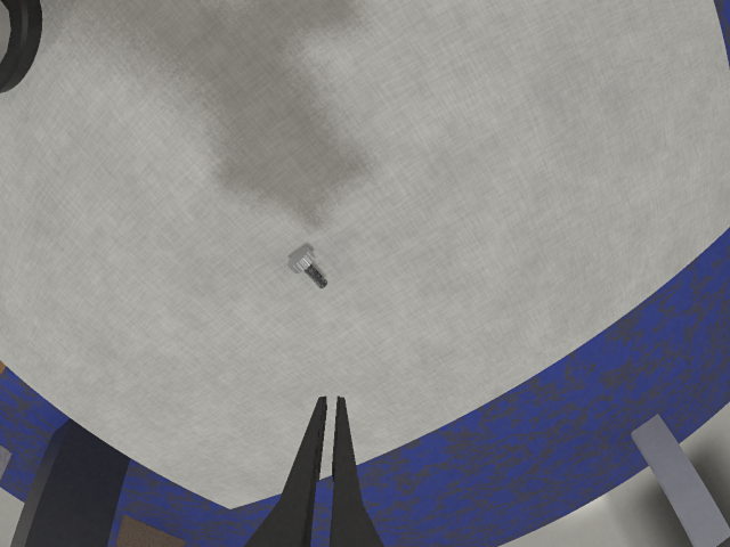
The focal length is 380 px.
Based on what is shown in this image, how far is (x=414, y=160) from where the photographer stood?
243mm

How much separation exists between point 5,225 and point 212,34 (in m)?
0.246

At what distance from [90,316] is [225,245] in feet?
0.526

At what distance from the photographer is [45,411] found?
4.652ft

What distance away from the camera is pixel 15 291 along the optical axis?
251 mm

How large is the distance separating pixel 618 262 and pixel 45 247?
0.529 m

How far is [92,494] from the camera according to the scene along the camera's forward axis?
4.101ft

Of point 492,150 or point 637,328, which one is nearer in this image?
point 492,150

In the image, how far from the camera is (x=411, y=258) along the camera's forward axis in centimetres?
28.4

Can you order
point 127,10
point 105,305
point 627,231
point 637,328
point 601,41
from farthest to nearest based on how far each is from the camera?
point 637,328
point 627,231
point 105,305
point 601,41
point 127,10

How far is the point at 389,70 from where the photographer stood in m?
0.210

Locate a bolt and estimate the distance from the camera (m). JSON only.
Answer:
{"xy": [303, 263], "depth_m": 0.255}

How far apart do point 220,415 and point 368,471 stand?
177.2 cm

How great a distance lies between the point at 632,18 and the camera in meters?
0.191

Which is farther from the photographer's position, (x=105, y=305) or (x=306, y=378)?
(x=306, y=378)

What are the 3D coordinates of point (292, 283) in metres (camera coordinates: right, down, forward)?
(-0.055, 0.007, 0.283)

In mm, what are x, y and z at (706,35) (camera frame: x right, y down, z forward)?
(317, -221, 192)

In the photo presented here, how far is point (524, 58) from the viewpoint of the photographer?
210mm
